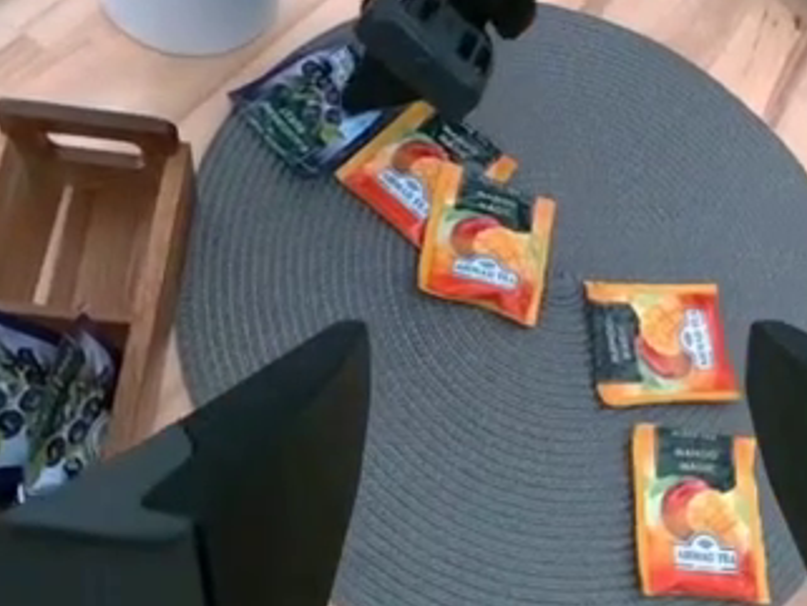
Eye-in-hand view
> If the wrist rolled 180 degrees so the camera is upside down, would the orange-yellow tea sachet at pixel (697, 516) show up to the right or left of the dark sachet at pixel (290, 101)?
left
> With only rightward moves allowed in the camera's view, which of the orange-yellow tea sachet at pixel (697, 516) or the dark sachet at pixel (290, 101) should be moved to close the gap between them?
the dark sachet
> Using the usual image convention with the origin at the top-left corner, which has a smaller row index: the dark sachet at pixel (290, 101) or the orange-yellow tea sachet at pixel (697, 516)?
the dark sachet
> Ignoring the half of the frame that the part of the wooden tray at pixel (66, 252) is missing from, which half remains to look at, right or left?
left
